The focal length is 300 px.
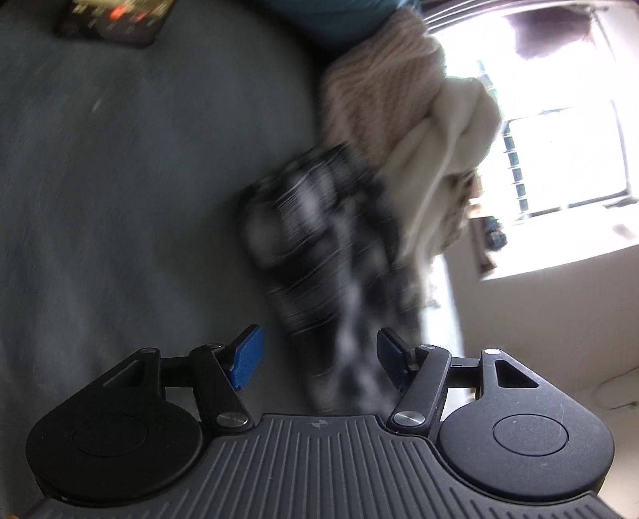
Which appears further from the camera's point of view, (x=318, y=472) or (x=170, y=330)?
(x=170, y=330)

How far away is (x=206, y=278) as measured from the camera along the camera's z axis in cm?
17.4

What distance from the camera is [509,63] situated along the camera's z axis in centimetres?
148.5

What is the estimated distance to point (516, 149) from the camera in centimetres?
176.7

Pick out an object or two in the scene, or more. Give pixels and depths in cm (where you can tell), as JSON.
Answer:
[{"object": "black-and-white plaid shirt", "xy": [319, 223]}, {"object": "grey bed", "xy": [119, 179], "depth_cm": 13.1}, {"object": "bright barred window", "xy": [559, 159]}, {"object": "teal cushion", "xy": [343, 15], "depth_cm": 24.4}, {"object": "cream garment", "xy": [451, 151]}]

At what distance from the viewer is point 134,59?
0.442ft

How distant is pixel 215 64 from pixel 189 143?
90 mm

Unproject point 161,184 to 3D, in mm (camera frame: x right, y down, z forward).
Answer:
(-94, -46, 155)

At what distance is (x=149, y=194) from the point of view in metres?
0.147

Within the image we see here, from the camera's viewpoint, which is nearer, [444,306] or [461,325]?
[444,306]

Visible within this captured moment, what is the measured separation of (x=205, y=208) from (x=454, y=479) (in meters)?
0.189

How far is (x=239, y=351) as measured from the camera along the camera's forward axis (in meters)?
0.100

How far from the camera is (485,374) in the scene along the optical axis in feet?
0.241

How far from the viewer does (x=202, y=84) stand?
18.9 cm

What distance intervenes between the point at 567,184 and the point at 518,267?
0.968 m

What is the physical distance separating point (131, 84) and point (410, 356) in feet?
0.708

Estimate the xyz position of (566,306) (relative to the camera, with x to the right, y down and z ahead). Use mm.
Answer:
(1550, 287, 1381)

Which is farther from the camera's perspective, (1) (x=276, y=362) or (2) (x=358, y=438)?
(1) (x=276, y=362)
